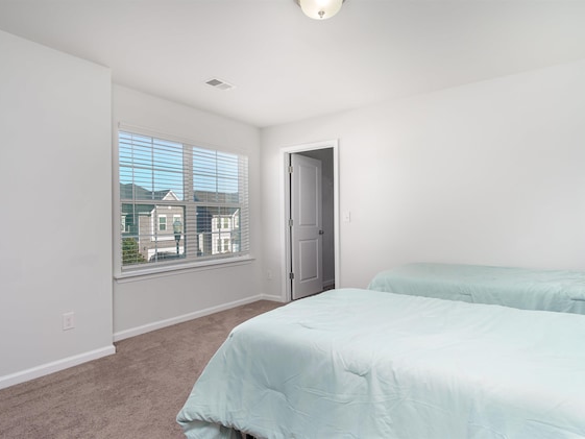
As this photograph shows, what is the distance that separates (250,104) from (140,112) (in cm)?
113

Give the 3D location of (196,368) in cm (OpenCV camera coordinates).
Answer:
(-71, 111, 259)

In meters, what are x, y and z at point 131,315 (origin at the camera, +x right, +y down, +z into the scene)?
(-1.53, 0.91, 3.31)

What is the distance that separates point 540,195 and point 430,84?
1.39 meters

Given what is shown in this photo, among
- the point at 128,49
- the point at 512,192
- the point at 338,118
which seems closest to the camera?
the point at 128,49

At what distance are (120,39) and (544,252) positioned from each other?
3.73m

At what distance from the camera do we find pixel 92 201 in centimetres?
283

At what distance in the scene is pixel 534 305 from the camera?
223 centimetres

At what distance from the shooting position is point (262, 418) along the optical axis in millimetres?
1434

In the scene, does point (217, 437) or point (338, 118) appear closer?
point (217, 437)

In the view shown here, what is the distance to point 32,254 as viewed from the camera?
2493mm

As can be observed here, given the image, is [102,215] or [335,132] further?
[335,132]

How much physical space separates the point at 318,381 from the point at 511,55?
2.86 m

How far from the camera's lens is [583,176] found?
2.80 metres

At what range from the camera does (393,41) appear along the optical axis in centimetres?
249

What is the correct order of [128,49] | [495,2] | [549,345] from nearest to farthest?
[549,345], [495,2], [128,49]

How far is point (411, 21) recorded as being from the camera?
7.36 ft

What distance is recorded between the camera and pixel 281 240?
4.65 meters

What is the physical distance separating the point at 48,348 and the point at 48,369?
15 cm

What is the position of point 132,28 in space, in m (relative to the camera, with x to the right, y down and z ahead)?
(-1.06, -1.27, 2.31)

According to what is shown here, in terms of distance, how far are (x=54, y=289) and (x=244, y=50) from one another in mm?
2279

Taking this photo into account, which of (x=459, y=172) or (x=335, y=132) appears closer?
(x=459, y=172)

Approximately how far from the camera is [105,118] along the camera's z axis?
293 centimetres
